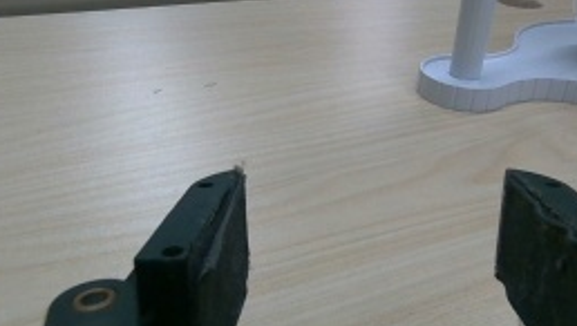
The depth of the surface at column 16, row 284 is 18 cm.
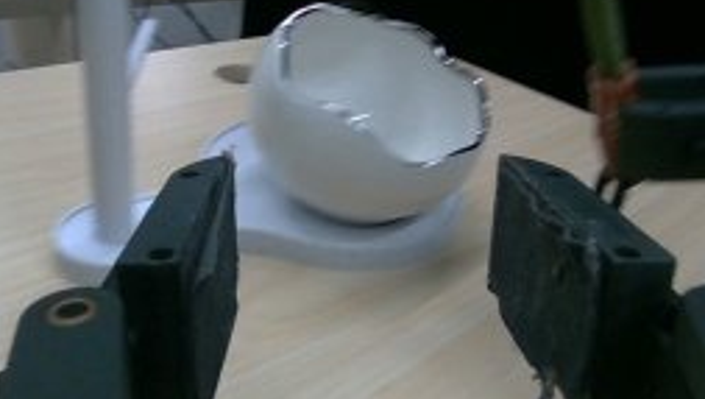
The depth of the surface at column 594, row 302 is 7 cm.
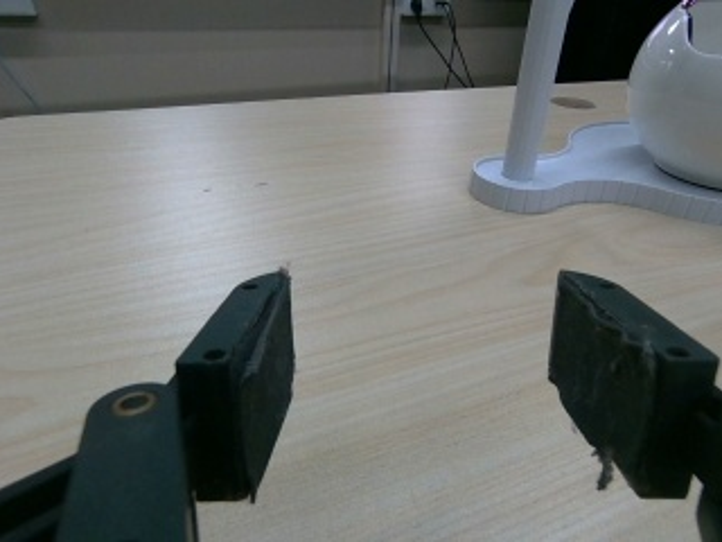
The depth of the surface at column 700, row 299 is 22 cm.
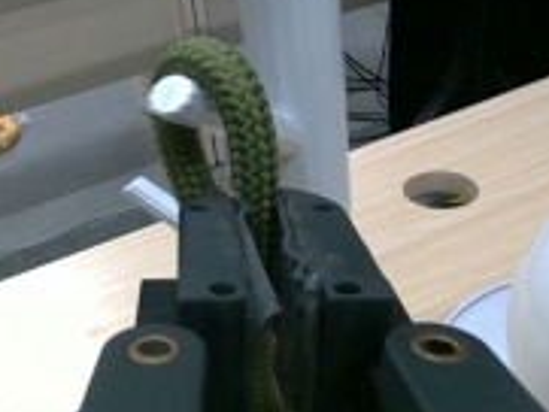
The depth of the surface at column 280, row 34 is 14 cm.
